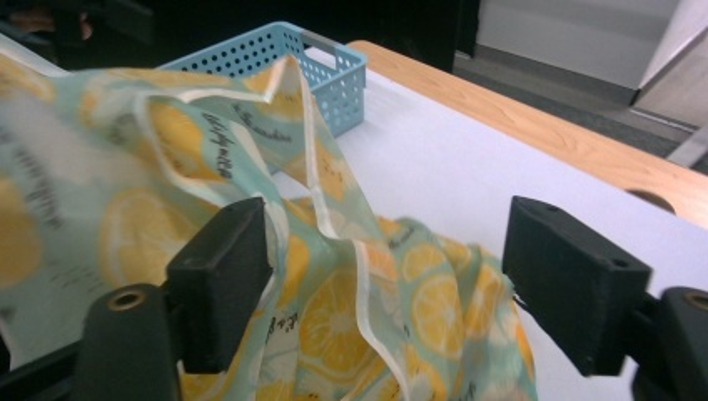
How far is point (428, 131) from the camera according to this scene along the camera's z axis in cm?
44.7

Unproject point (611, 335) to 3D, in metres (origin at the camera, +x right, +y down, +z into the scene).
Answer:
(0.049, 0.026, 0.068)

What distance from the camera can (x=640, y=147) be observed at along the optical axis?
133.3 centimetres

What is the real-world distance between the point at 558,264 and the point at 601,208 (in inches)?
12.71

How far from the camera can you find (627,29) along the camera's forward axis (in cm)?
136.1

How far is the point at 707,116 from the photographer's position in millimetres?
1403

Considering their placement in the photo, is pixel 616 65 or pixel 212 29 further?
pixel 616 65

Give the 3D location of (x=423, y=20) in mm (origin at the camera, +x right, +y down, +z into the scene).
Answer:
(284, -728, 1471)

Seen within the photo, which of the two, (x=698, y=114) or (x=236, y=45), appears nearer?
(x=236, y=45)

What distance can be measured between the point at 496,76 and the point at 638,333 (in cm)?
193.4

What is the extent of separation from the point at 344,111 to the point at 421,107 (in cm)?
11.2

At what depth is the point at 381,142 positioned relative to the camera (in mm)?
437

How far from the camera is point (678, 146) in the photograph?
4.311 feet

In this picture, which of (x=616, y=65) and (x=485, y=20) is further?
(x=485, y=20)

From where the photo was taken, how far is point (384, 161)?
41.4 centimetres

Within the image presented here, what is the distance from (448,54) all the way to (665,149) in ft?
2.880

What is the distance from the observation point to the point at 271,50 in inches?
21.68

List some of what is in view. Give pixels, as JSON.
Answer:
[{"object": "basket", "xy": [334, 76]}]
